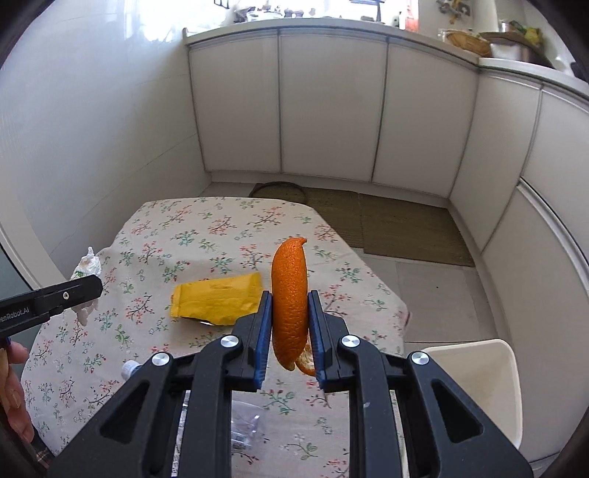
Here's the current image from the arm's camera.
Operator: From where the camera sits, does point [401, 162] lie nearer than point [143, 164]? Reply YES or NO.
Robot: NO
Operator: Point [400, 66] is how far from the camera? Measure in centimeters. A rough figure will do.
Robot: 56
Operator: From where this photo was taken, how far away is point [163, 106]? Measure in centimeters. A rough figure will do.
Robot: 64
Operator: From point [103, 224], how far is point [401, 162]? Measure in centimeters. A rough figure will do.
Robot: 111
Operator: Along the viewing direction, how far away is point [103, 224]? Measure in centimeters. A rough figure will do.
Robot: 51
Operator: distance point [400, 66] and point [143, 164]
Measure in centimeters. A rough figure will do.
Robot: 99
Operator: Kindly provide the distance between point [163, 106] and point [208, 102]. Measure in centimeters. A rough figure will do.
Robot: 22
